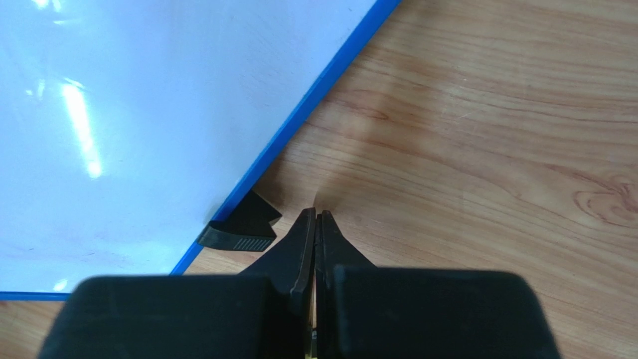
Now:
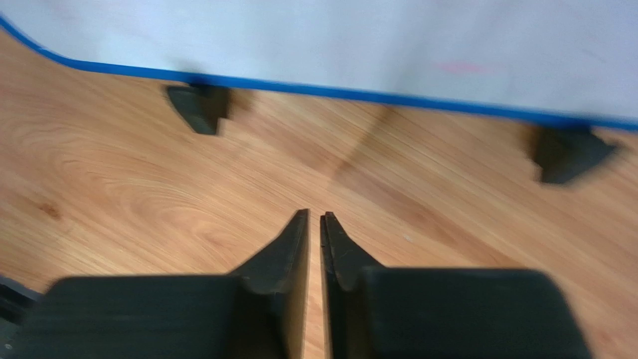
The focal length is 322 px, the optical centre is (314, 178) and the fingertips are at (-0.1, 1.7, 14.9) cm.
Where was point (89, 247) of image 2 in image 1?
[36, 326]
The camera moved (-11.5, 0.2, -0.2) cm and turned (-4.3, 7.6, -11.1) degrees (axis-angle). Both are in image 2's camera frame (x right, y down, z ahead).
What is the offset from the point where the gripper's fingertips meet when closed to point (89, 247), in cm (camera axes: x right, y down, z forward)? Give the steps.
Match in image 1: (36, 326)
Lens distortion: small
With the camera's turn undone = (36, 326) rotated by (4.3, -7.6, 11.1) degrees = (-64, 250)
Parallax in x = -64 − 89 = -153 px
Pixels from centre = -64 − 314 = -378 px
Depth = (focal length × move right − pixels from centre × move ahead) ÷ parallax = (322 × (-11.5) − (-378) × (-0.2)) ÷ (-153) = (-3703 − 75.6) ÷ (-153) = -3778.6 ÷ (-153) = 24.7 cm
Right of the camera ≈ -17.5 cm
Down from the camera ≈ 5.4 cm
Offset = (right, down, depth) − fingertips = (-17.5, 5.4, 24.7) − (-0.1, 1.7, 14.9) = (-17.4, 3.7, 9.8) cm
Would the fingertips close on that exact spot? no
